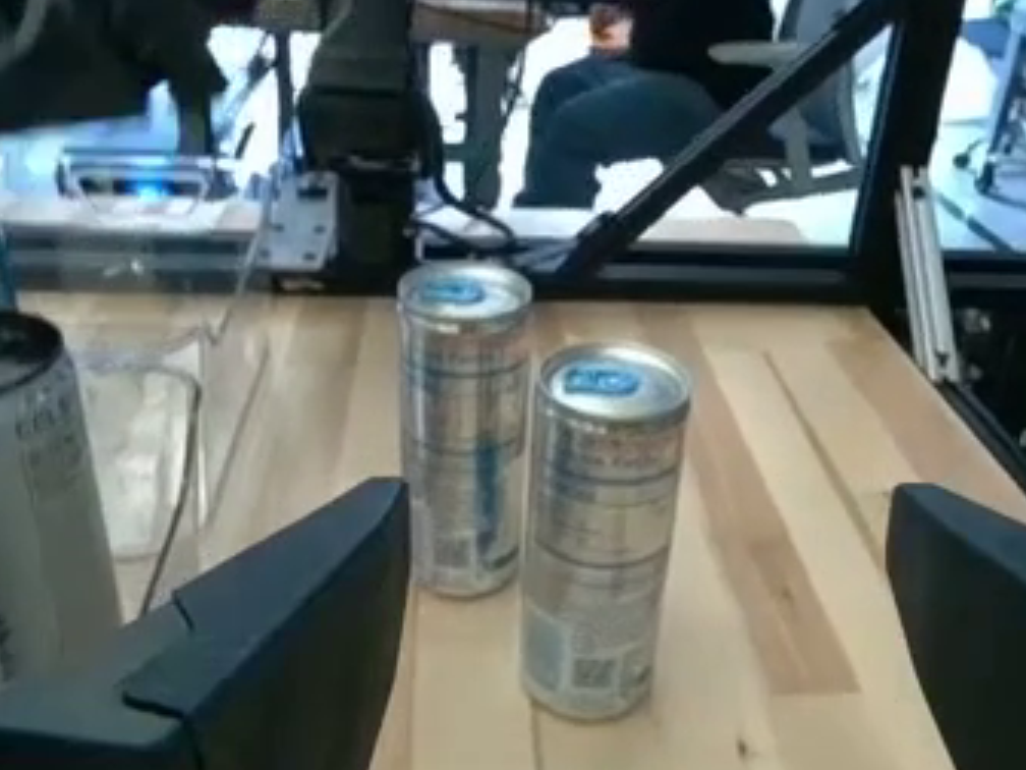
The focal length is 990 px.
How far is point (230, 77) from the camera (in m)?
0.378
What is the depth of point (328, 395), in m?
0.572
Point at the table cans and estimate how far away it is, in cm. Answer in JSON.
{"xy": [600, 533], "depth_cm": 33.7}
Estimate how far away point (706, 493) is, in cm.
51.1
